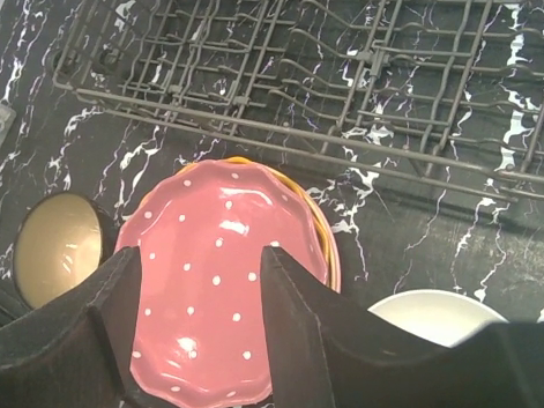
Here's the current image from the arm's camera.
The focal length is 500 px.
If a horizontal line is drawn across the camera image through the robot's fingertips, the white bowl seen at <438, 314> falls below it.
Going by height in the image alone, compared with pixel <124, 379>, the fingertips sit higher.
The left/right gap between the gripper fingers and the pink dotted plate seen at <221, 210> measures 0.016 meters right.
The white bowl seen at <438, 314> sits 0.221 meters from the gripper's fingertips.
